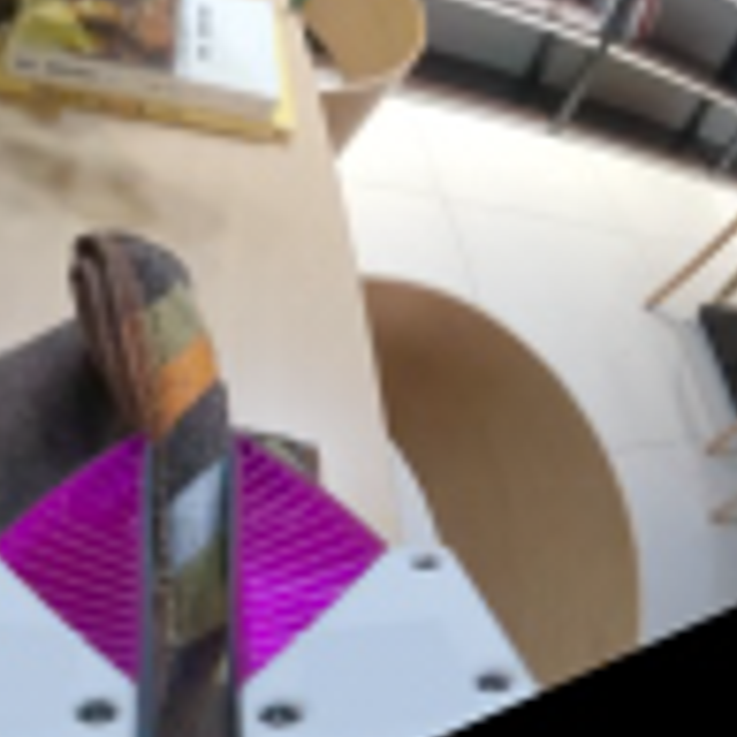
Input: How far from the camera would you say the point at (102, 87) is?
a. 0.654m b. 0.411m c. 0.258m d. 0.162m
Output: b.
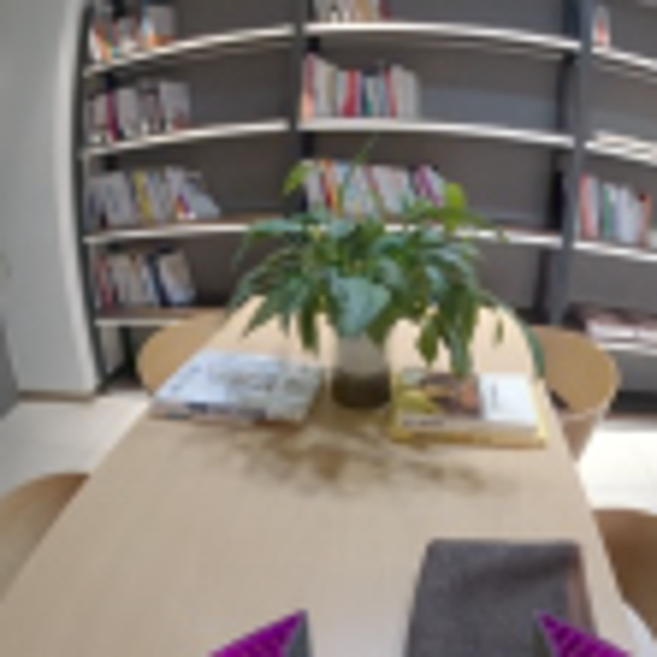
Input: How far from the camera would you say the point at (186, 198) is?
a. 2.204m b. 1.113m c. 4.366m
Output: a.
